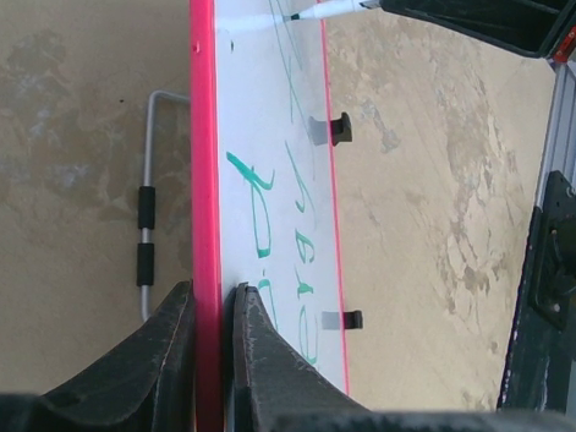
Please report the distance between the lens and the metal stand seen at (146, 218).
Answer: ~31.9 centimeters
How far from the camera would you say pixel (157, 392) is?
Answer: ~7.6 centimeters
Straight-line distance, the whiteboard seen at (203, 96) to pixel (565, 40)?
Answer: ~19.1 centimeters
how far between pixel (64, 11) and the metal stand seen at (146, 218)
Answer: ~13.7 centimeters
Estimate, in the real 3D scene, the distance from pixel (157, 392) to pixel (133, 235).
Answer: ~25.3 centimeters
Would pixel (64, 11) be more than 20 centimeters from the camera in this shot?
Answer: yep
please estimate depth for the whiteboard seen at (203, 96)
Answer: ~13.7 centimeters
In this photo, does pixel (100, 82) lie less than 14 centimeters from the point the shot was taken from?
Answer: nope
